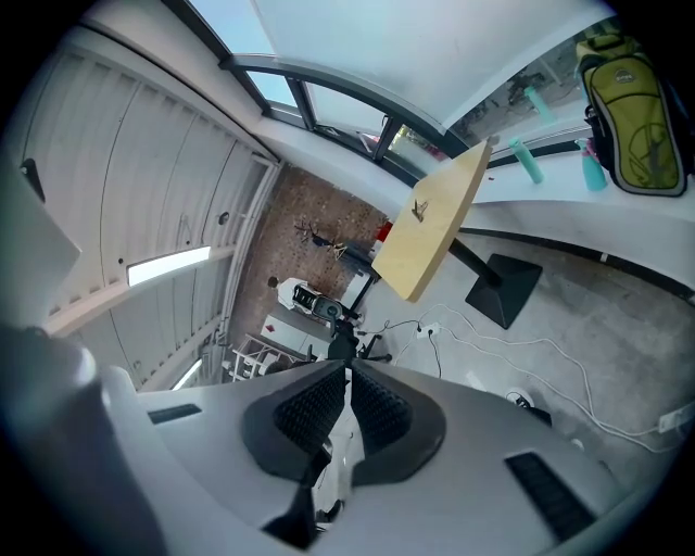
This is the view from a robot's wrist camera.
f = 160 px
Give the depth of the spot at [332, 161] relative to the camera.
about 172.0 centimetres
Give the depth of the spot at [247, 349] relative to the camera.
about 376.4 centimetres
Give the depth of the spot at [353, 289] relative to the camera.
about 342.1 centimetres
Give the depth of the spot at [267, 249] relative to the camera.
about 317.5 centimetres
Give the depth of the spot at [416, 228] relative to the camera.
about 65.1 centimetres
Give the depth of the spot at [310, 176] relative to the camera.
about 278.0 centimetres
